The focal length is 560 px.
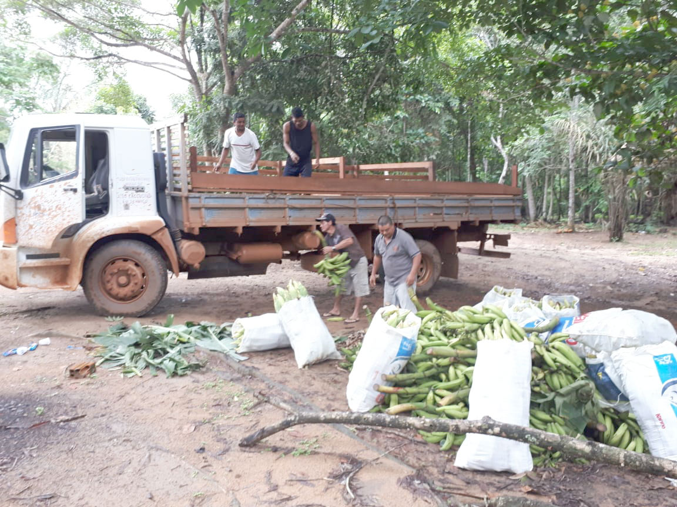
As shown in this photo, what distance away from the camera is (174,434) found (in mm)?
3934

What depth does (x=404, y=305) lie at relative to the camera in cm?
682

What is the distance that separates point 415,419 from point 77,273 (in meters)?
5.05

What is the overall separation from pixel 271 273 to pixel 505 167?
13450 millimetres

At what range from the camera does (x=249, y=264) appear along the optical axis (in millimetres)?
7996

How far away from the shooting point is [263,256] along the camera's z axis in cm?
788

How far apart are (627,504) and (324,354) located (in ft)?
9.71

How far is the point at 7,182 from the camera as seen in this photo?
663cm

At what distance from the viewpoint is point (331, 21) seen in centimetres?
1103

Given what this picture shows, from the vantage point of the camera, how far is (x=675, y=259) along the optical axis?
14383mm

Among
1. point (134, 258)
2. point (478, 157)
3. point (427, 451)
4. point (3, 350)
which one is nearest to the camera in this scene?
point (427, 451)

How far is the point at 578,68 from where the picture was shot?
21.5ft

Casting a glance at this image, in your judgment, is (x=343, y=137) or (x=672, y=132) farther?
(x=343, y=137)

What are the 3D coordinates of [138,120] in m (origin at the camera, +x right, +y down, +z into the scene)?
(-2.58, -1.73, 7.23)

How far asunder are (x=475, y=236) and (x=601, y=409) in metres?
6.62

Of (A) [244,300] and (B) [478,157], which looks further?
(B) [478,157]

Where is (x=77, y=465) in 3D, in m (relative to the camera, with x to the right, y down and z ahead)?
(-1.60, 1.30, 3.41)

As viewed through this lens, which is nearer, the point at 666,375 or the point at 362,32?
the point at 666,375

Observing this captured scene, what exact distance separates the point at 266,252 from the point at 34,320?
3.07 m

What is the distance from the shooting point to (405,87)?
1220cm

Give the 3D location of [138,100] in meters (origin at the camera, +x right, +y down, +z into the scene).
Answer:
(-8.67, -6.65, 24.28)

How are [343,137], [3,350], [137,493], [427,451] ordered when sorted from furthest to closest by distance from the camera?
1. [343,137]
2. [3,350]
3. [427,451]
4. [137,493]

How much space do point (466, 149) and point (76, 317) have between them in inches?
766
